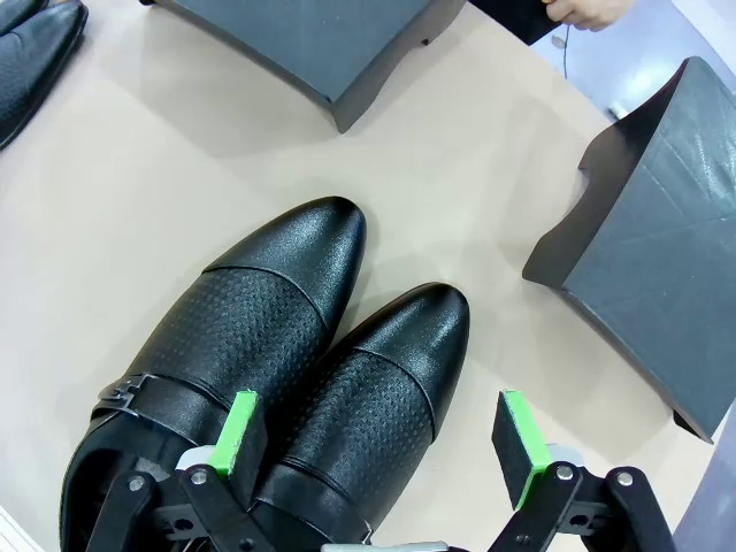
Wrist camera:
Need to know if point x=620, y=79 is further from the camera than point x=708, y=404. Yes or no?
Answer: Yes
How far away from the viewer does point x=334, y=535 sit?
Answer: 15.6 cm
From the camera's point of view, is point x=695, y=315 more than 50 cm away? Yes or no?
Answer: No
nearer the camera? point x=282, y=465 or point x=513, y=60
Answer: Point x=282, y=465
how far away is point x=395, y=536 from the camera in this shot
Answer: 24.7 cm
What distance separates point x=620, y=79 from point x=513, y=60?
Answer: 148.6 cm
